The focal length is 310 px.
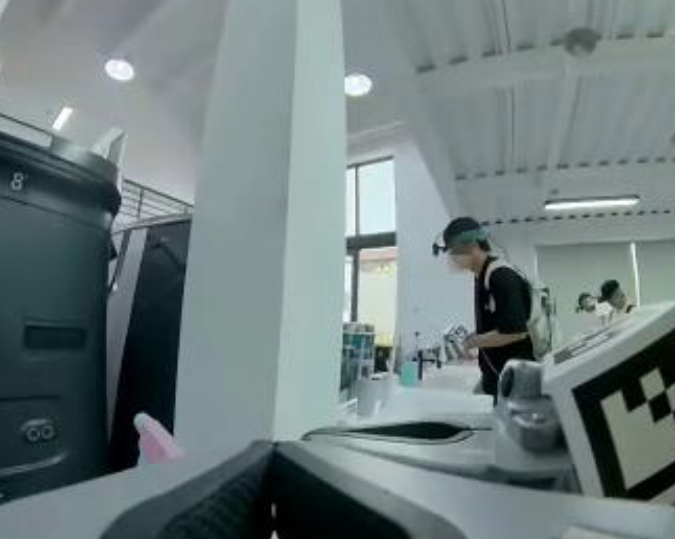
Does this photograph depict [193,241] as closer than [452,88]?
Yes

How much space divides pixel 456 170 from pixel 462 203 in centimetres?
90.2

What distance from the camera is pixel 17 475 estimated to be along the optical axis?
0.899ft

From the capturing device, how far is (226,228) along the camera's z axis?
51.4 cm

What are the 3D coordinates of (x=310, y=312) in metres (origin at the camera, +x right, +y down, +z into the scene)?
(-0.042, 0.068, 0.500)

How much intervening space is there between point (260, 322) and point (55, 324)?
1.154ft

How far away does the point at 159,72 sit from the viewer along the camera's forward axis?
436.8 cm

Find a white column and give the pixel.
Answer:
[266, 182]

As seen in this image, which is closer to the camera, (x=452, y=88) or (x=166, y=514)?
(x=166, y=514)

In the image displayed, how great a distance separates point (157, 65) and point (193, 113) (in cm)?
140.0

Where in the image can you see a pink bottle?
[153,437]

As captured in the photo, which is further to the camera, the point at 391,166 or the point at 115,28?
the point at 391,166

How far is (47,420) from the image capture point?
0.343 metres

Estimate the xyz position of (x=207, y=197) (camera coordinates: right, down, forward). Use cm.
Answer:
(-23.9, -14.0, 55.5)

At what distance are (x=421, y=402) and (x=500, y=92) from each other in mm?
2444

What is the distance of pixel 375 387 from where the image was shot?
3.267ft

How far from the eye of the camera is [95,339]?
1.520 feet

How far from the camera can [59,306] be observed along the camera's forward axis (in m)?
0.395

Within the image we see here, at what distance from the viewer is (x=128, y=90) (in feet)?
15.098
